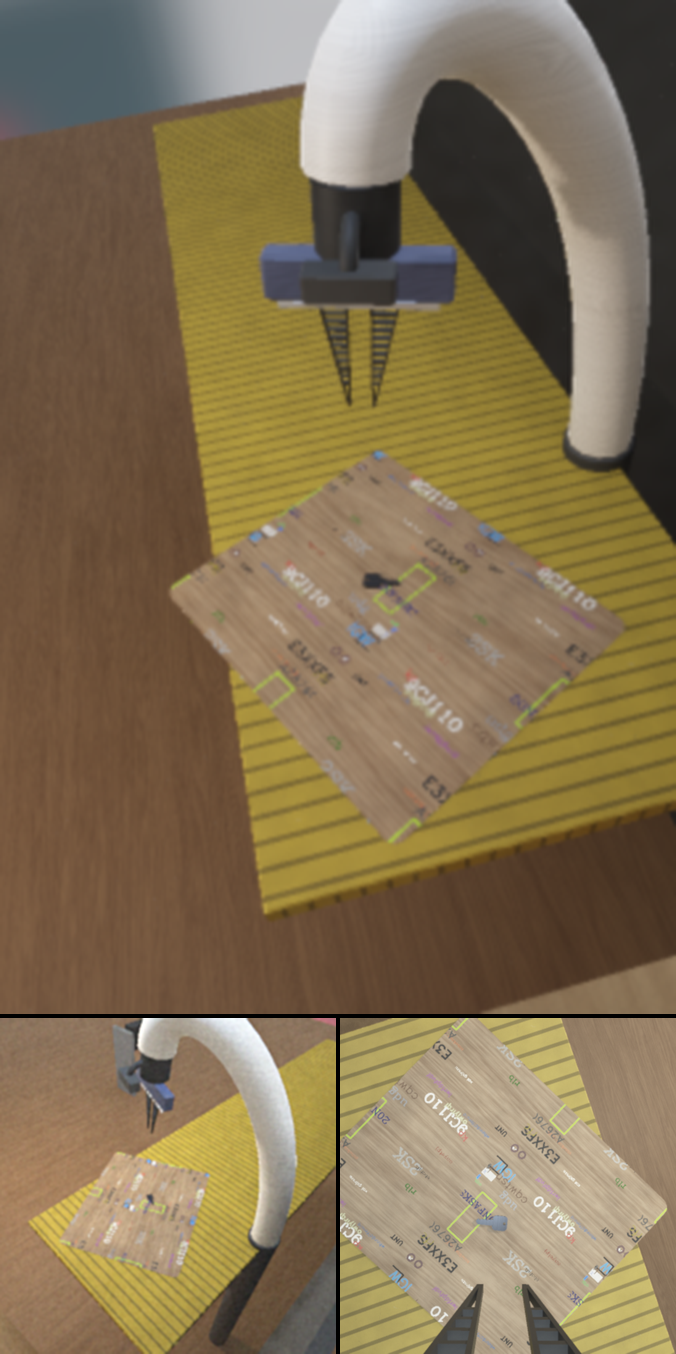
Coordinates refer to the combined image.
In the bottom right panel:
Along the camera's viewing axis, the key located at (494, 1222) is 40.5 centimeters out.
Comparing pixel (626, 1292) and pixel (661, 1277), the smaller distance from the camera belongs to pixel (626, 1292).
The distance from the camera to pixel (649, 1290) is 42.6 centimeters.
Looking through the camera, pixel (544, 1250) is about 41.3 centimeters away.
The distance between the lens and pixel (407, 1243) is 40.0 centimeters.
